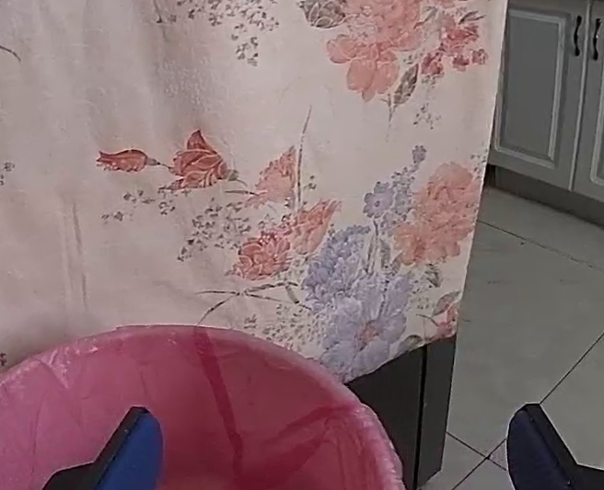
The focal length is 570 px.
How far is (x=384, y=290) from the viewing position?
1.925 ft

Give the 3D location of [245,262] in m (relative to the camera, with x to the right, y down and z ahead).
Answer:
(-0.045, 0.014, 0.446)

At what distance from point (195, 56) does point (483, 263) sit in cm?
139.3

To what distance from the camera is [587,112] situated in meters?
1.579

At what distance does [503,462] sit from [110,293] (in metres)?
0.871

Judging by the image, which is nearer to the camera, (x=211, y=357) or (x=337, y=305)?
(x=211, y=357)

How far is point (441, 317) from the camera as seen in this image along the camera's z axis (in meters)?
0.674

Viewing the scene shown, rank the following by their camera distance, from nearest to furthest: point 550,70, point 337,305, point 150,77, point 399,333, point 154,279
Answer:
1. point 150,77
2. point 154,279
3. point 337,305
4. point 399,333
5. point 550,70

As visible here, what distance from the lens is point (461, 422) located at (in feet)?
3.572

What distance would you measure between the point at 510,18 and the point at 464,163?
4.420 ft

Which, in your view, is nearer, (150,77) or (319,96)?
(150,77)

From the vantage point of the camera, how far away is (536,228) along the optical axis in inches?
68.38

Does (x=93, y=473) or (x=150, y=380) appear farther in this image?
(x=150, y=380)

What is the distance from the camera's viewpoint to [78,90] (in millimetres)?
333

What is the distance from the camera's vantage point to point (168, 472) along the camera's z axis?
13.87 inches

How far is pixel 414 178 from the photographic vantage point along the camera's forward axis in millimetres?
560

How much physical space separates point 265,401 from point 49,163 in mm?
202

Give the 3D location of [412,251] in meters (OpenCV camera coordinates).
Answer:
(0.118, 0.006, 0.597)

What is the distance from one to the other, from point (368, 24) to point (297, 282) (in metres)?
0.230

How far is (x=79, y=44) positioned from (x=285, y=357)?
0.748ft

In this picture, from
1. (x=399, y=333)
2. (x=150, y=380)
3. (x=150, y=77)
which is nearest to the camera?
(x=150, y=380)

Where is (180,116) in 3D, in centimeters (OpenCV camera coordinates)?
(-8.3, -8.8, 37.5)

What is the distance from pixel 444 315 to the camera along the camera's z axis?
675 mm
